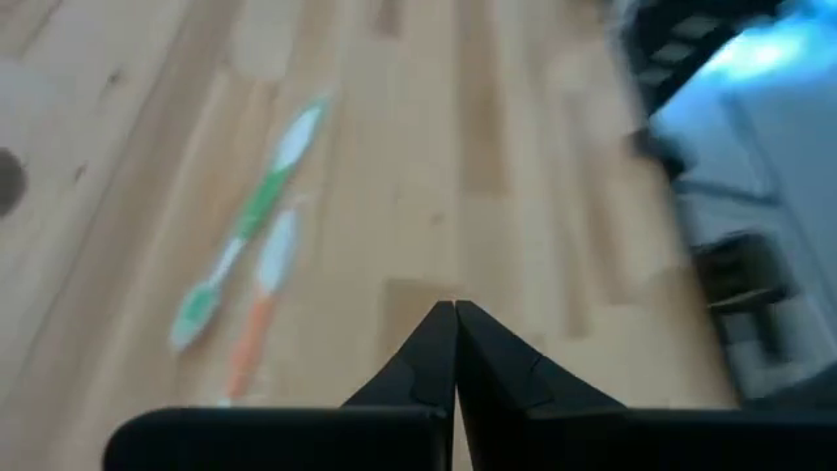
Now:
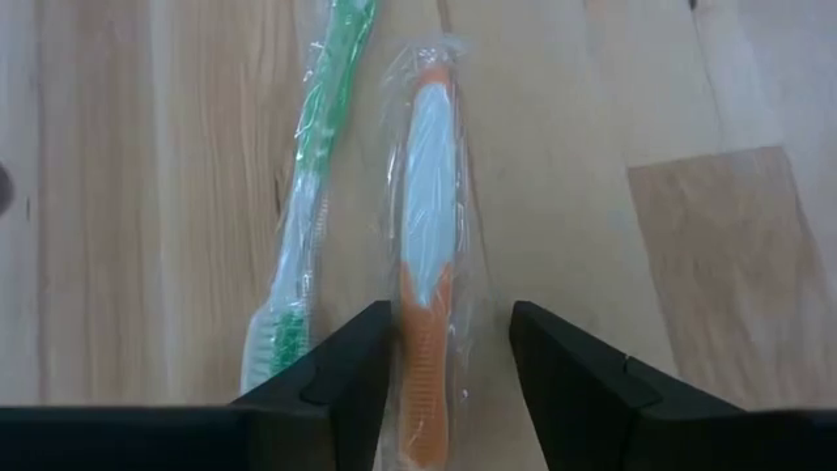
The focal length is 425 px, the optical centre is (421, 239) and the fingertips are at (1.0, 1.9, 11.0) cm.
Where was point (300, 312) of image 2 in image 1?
[216, 291]
